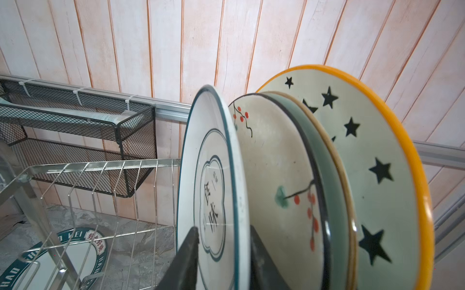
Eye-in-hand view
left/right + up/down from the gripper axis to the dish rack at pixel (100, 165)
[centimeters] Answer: 18.6 cm left, then 5.0 cm down
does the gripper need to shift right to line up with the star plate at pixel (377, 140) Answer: yes
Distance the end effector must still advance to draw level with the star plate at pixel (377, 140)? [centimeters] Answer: 1.9 cm
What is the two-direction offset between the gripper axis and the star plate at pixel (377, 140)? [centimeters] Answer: 8.5 cm right, then 4.9 cm up
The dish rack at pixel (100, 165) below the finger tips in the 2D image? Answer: no
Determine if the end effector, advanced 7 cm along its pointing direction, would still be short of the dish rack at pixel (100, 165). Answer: yes
